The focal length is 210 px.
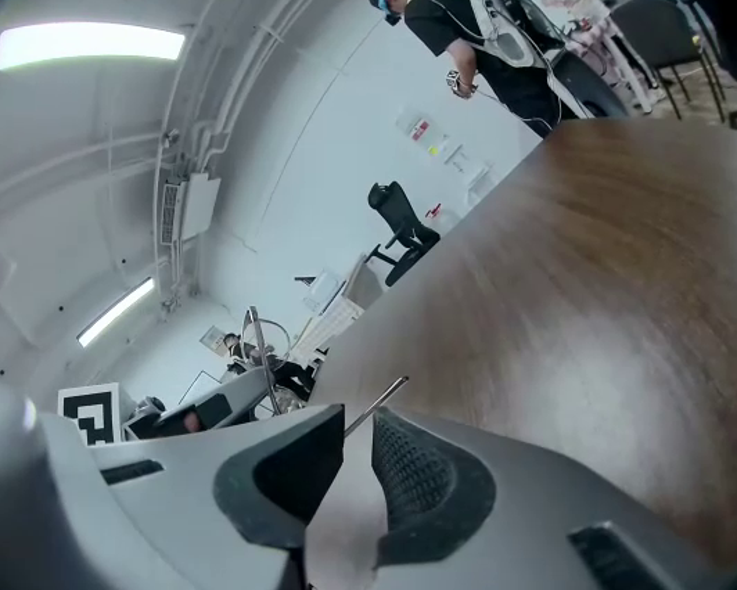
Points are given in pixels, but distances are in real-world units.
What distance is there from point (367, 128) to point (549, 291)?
2.307m

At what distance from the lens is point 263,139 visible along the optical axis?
1.981 m

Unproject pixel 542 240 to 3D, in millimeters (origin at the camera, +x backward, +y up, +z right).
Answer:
(-274, 89, 273)

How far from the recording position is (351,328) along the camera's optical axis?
85.8 cm

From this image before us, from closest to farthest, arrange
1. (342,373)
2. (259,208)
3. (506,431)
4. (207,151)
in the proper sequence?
(506,431), (342,373), (207,151), (259,208)

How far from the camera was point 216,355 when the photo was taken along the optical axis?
3171mm

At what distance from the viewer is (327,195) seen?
227.1 centimetres

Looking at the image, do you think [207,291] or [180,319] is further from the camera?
[207,291]

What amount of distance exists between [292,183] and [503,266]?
8.425 feet

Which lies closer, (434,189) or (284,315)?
(434,189)

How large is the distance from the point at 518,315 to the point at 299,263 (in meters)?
2.898

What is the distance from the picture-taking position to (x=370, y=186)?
2135 mm

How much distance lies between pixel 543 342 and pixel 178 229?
3.268m

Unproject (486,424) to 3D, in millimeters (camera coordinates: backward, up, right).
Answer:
(-192, -142, 133)

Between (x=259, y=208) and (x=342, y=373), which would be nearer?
(x=342, y=373)

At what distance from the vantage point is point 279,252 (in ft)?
9.240

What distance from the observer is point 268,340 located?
393.4cm

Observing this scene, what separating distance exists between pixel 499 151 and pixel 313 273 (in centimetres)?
264.6

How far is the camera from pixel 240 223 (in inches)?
104.33

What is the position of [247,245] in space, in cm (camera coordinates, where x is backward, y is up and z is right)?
(-283.4, 75.4, -180.6)

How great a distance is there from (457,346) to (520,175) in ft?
1.517

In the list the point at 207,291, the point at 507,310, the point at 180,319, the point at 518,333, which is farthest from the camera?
the point at 207,291

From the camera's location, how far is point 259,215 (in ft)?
8.342
